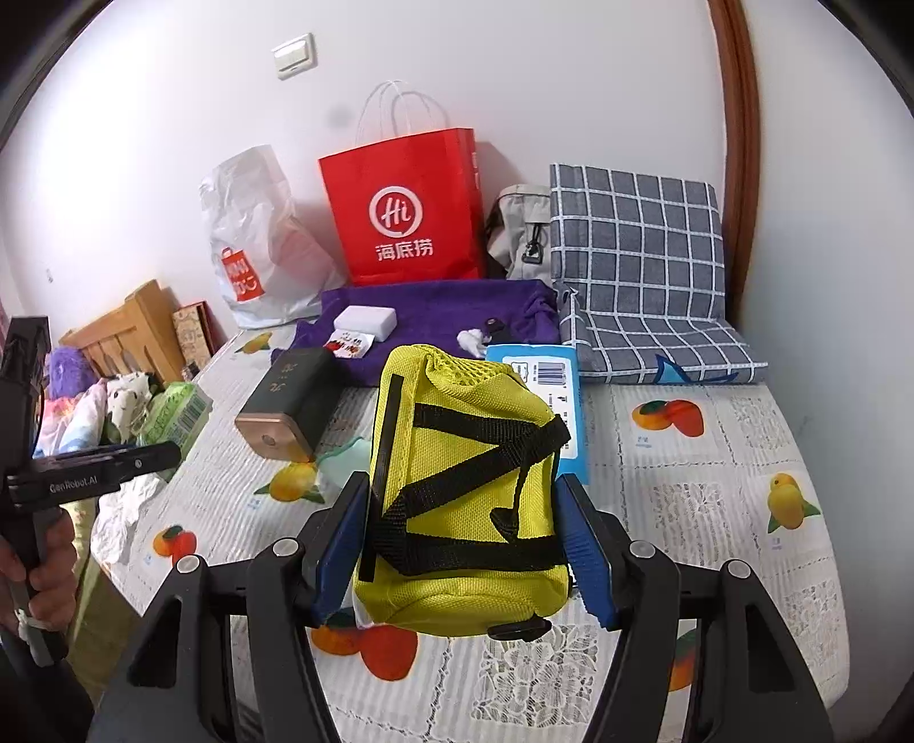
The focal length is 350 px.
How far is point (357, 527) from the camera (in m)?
0.090
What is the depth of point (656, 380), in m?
0.351
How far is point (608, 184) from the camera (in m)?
0.393
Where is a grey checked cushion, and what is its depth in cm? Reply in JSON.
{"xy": [636, 243], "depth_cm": 40.5}
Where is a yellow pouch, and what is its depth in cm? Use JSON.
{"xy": [461, 553], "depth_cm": 9.7}
